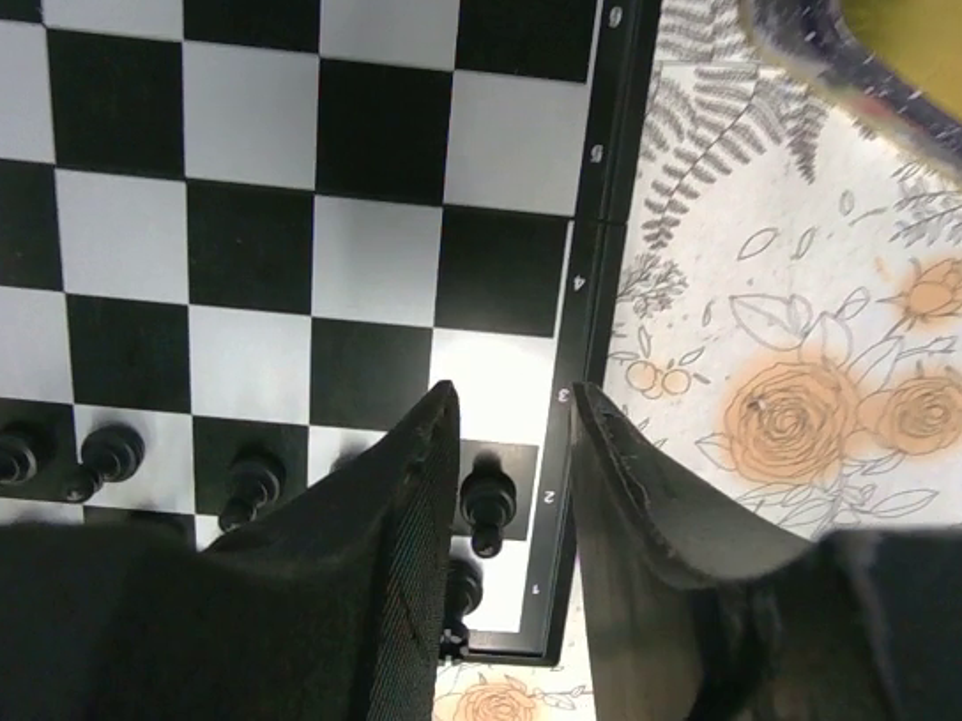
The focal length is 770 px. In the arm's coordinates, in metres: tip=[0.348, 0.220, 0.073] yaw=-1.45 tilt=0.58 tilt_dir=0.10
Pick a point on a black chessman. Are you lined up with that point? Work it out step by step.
Black chessman: at (114, 446)
Where the gripper would land: (515, 316)
Gap right in the picture ≈ -0.107 m
Gap up in the picture ≈ -0.033 m
Picture right, in the arm's axes = (cos(yaw), sin(yaw)) = (cos(-1.45), sin(-1.45)) = (0.121, -0.993)
Picture up, in the arm's axes = (-sin(yaw), cos(yaw)) = (0.993, 0.121)
Move = gap right × picture right + gap up × picture up = -0.107 × (0.121, -0.993) + (-0.033) × (0.993, 0.121) = (-0.046, 0.102) m
Goal = tip + move = (0.348, 0.220) + (-0.046, 0.102) = (0.302, 0.322) m
Length of the move = √((-0.046)² + 0.102²) = 0.112 m
Lined up (within 0.02 m)? 0.112 ≥ 0.02, so no
